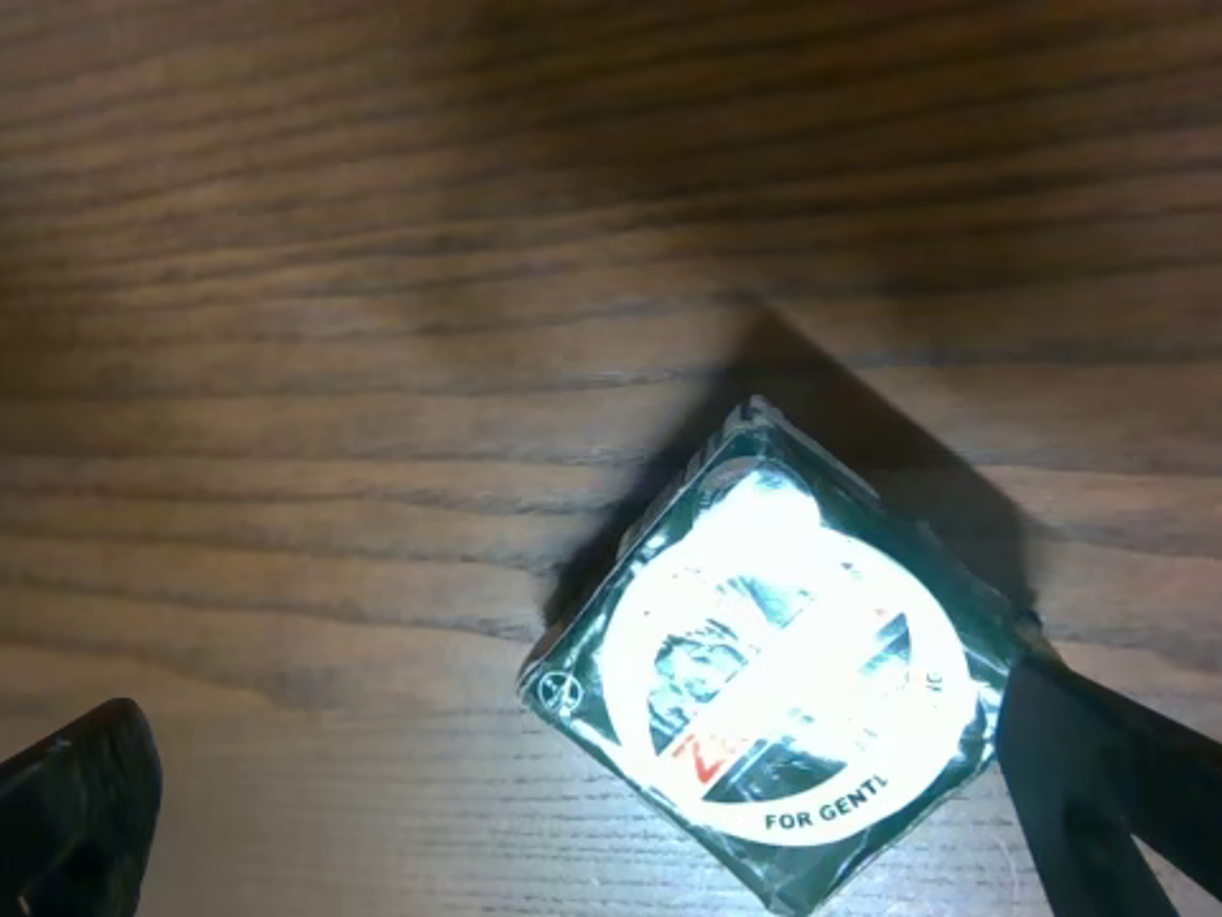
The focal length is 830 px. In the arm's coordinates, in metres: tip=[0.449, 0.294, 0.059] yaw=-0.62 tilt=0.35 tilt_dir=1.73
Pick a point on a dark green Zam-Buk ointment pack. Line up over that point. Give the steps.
Dark green Zam-Buk ointment pack: at (775, 671)
Spot straight below the gripper: (617, 628)
Offset right in the image ≈ 0.025 m
Offset up in the image ≈ -0.004 m
Image right, in the arm's axes = (cos(yaw), sin(yaw)) = (cos(-0.62), sin(-0.62)) = (0.814, -0.581)
Image up, in the arm's axes = (-sin(yaw), cos(yaw)) = (0.581, 0.814)
Move = offset right × image right + offset up × image up = 0.025 × (0.814, -0.581) + (-0.004) × (0.581, 0.814) = (0.018, -0.018) m
New position = tip + move = (0.449, 0.294) + (0.018, -0.018) = (0.467, 0.276) m
Distance to move = √(0.018² + (-0.018)²) = 0.025 m
Already lined up (within 0.02 m)? 0.025 ≥ 0.02, so no
